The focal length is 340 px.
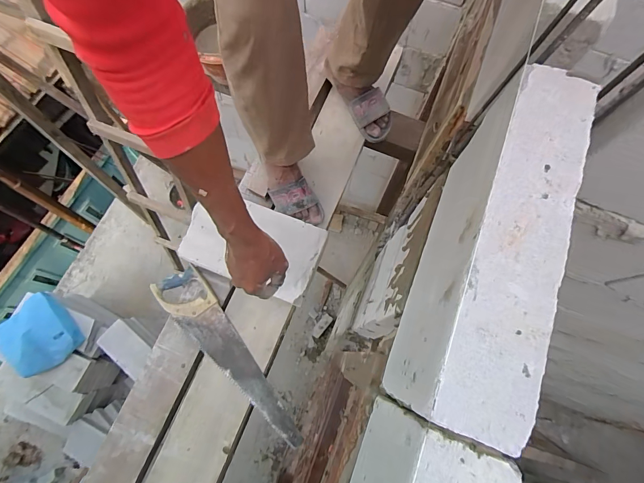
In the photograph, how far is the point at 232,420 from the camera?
81.6cm

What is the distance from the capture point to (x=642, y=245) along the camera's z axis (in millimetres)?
543

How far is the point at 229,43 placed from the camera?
496mm

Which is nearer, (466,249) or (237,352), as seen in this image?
(466,249)

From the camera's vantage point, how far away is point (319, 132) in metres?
1.00

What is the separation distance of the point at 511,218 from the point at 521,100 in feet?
0.40

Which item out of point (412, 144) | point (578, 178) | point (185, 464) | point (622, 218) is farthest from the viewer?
point (412, 144)

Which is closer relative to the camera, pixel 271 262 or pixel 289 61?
pixel 271 262

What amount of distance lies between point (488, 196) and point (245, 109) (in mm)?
502

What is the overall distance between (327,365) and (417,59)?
6.374 ft

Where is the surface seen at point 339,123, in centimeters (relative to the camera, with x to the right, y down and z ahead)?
(5.2, -35.3, 101.8)

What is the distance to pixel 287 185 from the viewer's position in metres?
0.89

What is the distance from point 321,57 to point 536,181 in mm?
906

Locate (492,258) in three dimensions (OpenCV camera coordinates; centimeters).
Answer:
(13.9, 1.4, 27.9)

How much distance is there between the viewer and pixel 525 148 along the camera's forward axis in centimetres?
30.9

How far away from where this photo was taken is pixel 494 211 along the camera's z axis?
287 millimetres

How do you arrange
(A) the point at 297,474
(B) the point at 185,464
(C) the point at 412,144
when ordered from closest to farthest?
(B) the point at 185,464 → (C) the point at 412,144 → (A) the point at 297,474

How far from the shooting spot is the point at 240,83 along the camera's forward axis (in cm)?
56.6

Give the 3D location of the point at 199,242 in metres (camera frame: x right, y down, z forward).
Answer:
(-0.307, 0.002, 0.856)

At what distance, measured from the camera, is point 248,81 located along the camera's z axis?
0.55 metres

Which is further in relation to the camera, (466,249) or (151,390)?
(151,390)

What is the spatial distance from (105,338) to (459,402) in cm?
251.4

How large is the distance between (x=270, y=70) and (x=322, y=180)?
0.47 m
